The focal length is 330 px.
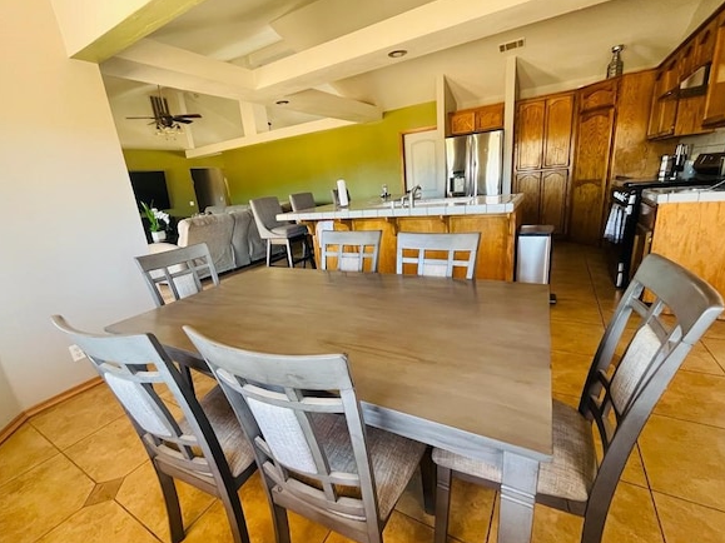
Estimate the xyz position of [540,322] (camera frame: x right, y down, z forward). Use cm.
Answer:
(59, 17, 111)

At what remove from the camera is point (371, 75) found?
17.3ft

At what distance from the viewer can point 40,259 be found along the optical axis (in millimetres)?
2023

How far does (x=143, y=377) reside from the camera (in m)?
0.86

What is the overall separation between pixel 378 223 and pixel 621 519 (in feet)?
8.14

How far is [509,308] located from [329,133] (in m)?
6.35

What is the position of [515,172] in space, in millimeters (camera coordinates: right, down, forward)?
(2367, -1542, 5199)

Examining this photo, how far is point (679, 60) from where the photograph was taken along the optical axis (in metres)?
3.28

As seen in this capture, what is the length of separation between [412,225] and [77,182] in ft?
8.10

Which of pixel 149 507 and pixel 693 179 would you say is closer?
pixel 149 507

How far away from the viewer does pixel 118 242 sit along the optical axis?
2.37 m

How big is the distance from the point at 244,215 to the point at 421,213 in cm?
304

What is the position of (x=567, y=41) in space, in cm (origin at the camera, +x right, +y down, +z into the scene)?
(249, -279, 409)

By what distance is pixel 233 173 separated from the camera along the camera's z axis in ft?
28.3

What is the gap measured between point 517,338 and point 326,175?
6.50 metres

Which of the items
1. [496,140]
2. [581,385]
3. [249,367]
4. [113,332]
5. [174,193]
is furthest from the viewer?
[174,193]

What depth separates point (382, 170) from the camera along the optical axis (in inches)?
249

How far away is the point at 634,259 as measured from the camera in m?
2.93

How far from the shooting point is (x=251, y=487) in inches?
56.7

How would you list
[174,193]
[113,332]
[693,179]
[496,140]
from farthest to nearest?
[174,193], [496,140], [693,179], [113,332]

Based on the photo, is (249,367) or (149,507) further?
(149,507)

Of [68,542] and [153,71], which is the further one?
[153,71]

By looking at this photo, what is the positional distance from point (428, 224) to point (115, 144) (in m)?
2.44
